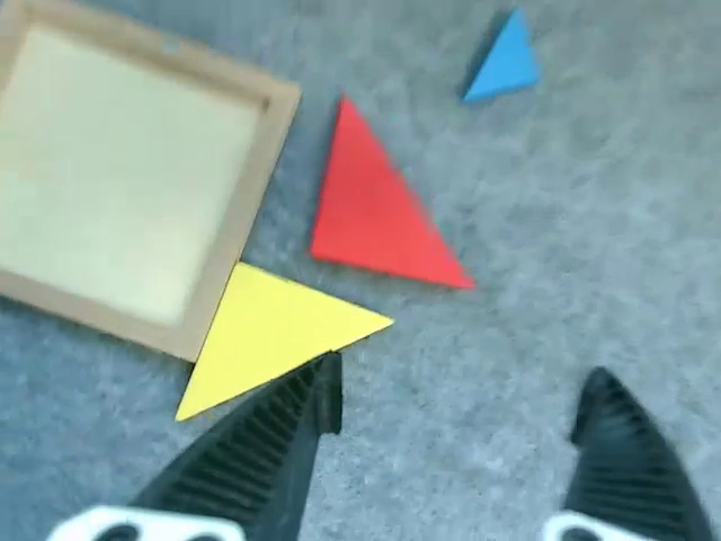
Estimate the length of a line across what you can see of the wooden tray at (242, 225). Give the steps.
Real size ≈ 11.8 cm
Opposite edges: (58, 314), (158, 31)
Apparent size = √((158 − 58)² + (314 − 31)²) = 300 px
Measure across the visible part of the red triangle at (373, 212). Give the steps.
Real size ≈ 5.0 cm
Opposite edges: (312, 254), (410, 188)
Apparent size = √((410 − 312)² + (254 − 188)²) = 118 px
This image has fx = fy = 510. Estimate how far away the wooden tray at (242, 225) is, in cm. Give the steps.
Distance from the camera = focal length × real size ÷ apparent size = 510 × 11.8 ÷ 300 = 20.1 cm
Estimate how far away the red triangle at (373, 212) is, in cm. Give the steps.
Distance from the camera = focal length × real size ÷ apparent size = 510 × 5.0 ÷ 118 = 21.6 cm
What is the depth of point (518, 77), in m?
0.220
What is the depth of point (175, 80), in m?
0.209
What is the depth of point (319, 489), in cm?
21.1
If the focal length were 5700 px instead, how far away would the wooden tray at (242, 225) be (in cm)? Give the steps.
Distance from the camera = focal length × real size ÷ apparent size = 5700 × 11.8 ÷ 300 = 224.2 cm
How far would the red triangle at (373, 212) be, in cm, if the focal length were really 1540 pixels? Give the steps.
Distance from the camera = focal length × real size ÷ apparent size = 1540 × 5.0 ÷ 118 = 65.3 cm
